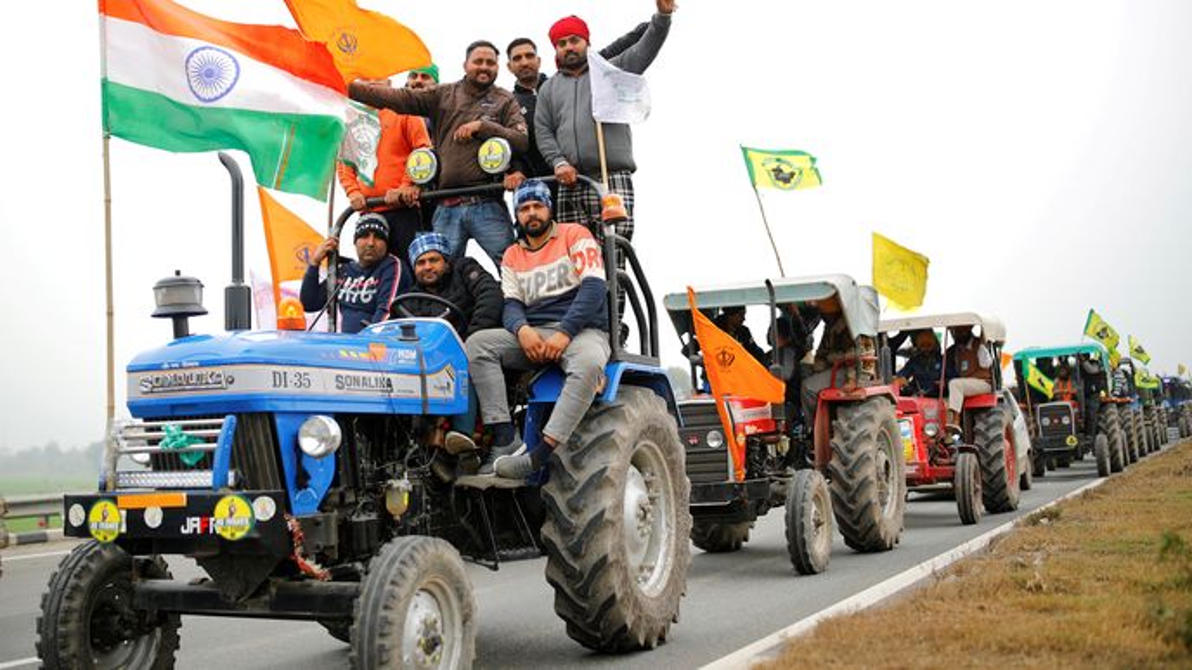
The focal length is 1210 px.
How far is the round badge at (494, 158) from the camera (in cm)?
762.9
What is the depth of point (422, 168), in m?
7.738
